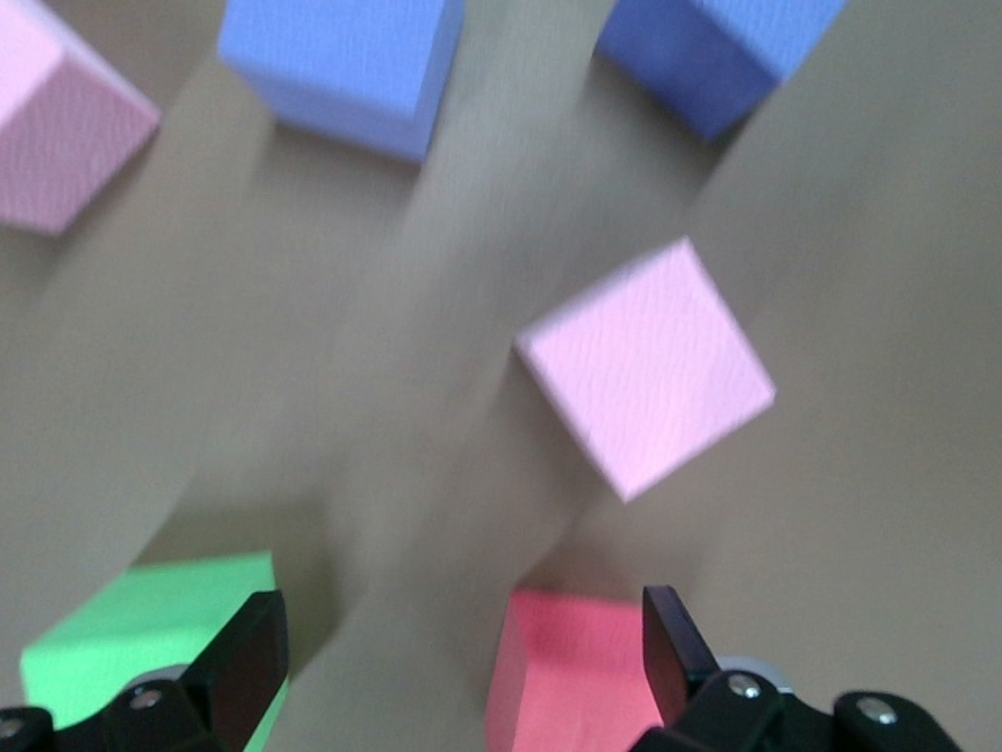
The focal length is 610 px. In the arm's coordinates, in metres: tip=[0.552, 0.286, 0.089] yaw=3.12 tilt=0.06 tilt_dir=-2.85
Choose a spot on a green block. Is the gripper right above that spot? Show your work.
Green block: pixel (162, 611)
Where the gripper would land: (465, 498)
Error right in the image ≈ -0.107 m
Error up in the image ≈ -0.024 m
Image right, in the arm's axes = (cos(yaw), sin(yaw)) = (cos(3.12), sin(3.12)) = (-1.000, 0.022)
Image up, in the arm's axes = (-sin(yaw), cos(yaw)) = (-0.022, -1.000)
Move = error right × image right + error up × image up = -0.107 × (-1.000, 0.022) + (-0.024) × (-0.022, -1.000) = (0.108, 0.022) m
New position = tip + move = (0.552, 0.286) + (0.108, 0.022) = (0.660, 0.308) m
Distance to move = √(0.108² + 0.022²) = 0.110 m
Lined up (within 0.02 m)? 0.110 ≥ 0.02, so no
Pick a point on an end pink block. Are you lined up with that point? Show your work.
End pink block: pixel (569, 685)
Where the gripper would land: (465, 498)
Error right in the image ≈ 0.034 m
Error up in the image ≈ -0.050 m
Image right, in the arm's axes = (cos(yaw), sin(yaw)) = (cos(3.12), sin(3.12)) = (-1.000, 0.022)
Image up, in the arm's axes = (-sin(yaw), cos(yaw)) = (-0.022, -1.000)
Move = error right × image right + error up × image up = 0.034 × (-1.000, 0.022) + (-0.050) × (-0.022, -1.000) = (-0.033, 0.051) m
New position = tip + move = (0.552, 0.286) + (-0.033, 0.051) = (0.519, 0.337) m
Distance to move = √((-0.033)² + 0.051²) = 0.061 m
Lined up (within 0.02 m)? 0.061 ≥ 0.02, so no
